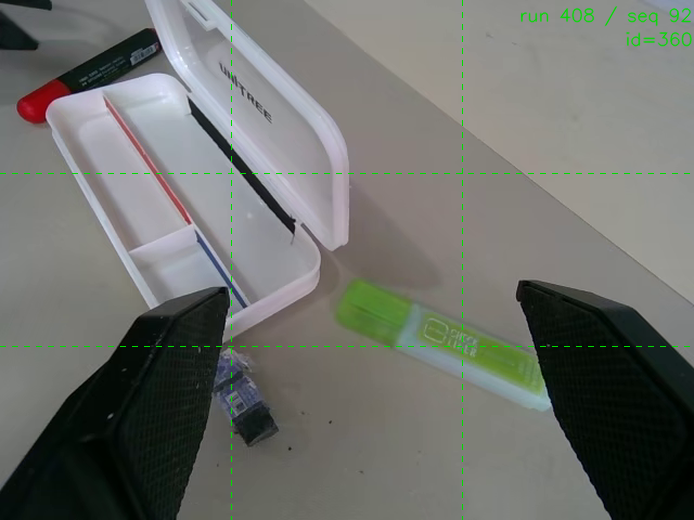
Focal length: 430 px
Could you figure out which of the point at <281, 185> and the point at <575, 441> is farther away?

point at <281, 185>

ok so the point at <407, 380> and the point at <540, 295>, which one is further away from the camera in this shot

point at <407, 380>

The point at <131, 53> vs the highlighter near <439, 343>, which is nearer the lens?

highlighter near <439, 343>

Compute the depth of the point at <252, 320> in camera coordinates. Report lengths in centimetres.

19.7

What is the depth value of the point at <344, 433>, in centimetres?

18.0

